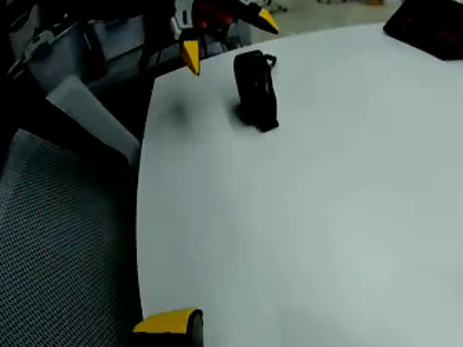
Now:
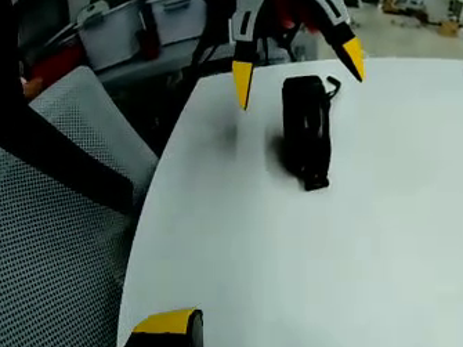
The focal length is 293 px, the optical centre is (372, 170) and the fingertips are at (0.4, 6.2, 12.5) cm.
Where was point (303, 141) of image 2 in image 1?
[255, 97]
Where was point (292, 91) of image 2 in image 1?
[241, 64]
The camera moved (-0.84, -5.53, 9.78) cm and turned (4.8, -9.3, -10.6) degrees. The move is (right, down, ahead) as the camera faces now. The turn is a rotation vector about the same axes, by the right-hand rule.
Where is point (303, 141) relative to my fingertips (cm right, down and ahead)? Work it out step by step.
In image 1: (255, 97)
Lens distortion: too large to triangulate
Depth by eye ~ 27.5 cm
Right of the camera = (x - centre x) * depth / focal length = (303 - 372) * 27.5 / 293 = -6.5 cm
Down from the camera = (y - centre y) * depth / focal length = (141 - 170) * 27.5 / 293 = -2.7 cm
Offset = (right, down, depth) - fingertips = (-6.5, -2.7, 27.5) - (0.4, 6.2, 12.5) = (-6.9, -8.9, 15.0) cm
Between the fingers? no
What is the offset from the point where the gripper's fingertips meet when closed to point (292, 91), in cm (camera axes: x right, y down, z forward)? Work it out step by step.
In image 1: (241, 64)
Lens distortion: too large to triangulate
Depth by eye ~ 27.4 cm
Right of the camera ~ -7.9 cm
Down from the camera ~ -7.7 cm
Offset = (right, down, depth) - fingertips = (-7.9, -7.7, 27.4) - (0.4, 6.2, 12.5) = (-8.3, -13.9, 14.9) cm
Between the fingers? no
